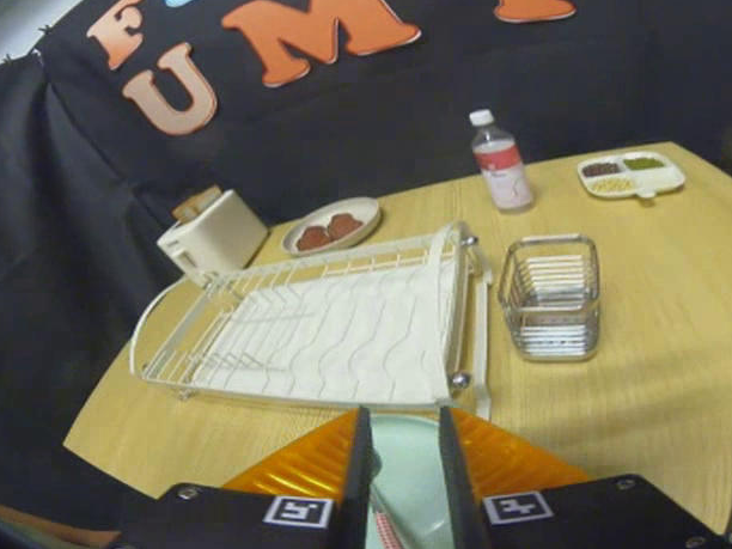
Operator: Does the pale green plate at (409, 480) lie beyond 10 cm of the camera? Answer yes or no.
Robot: yes
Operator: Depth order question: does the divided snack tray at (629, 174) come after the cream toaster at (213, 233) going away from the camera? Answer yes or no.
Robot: no
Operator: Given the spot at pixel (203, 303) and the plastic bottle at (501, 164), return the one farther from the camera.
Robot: the spot at pixel (203, 303)
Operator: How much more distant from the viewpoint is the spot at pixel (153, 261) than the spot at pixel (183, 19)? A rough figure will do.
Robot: 39 cm
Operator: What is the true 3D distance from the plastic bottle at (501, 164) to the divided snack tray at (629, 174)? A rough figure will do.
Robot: 20 cm
